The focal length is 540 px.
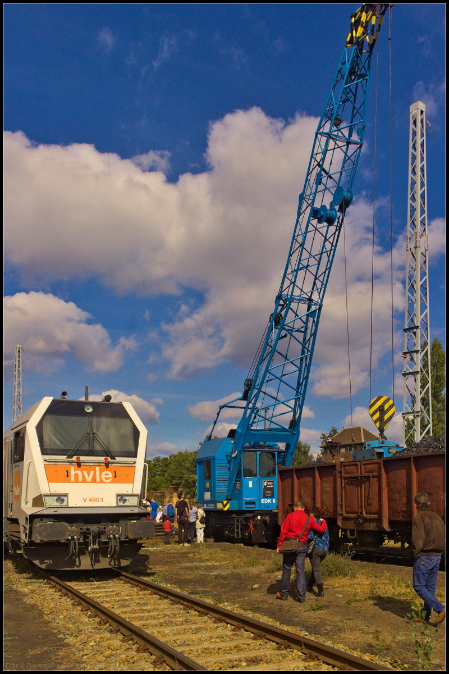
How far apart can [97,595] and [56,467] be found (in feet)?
7.54

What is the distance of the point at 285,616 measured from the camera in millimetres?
7637

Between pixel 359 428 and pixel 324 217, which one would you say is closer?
pixel 324 217

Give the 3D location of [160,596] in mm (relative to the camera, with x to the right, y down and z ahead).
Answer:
(-1043, 4203, 8750)

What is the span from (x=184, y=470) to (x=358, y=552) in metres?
49.2

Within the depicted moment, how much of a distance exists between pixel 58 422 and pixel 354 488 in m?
6.82

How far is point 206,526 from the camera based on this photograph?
66.9 feet

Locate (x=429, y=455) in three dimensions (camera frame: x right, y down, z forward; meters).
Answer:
(3.99, 2.31, 10.51)

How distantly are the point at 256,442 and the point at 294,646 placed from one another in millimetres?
14070

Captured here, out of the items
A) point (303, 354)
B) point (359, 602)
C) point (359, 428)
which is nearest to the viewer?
point (359, 602)

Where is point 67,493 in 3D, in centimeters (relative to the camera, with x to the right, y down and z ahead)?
(-285, 283, 976)

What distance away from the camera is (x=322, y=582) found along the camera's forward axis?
32.6 feet

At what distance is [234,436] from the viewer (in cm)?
1981

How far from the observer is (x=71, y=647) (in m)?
6.23

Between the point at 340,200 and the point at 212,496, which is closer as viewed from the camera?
the point at 212,496

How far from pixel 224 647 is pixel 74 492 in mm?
4729

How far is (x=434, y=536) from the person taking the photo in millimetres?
6914

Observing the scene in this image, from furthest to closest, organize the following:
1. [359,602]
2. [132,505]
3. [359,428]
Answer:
[359,428]
[132,505]
[359,602]

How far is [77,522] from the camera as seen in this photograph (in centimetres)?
982

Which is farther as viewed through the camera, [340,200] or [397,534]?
[340,200]

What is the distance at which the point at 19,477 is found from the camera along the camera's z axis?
10.4 m

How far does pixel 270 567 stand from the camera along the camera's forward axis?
11.5m

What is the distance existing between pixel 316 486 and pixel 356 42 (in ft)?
65.9
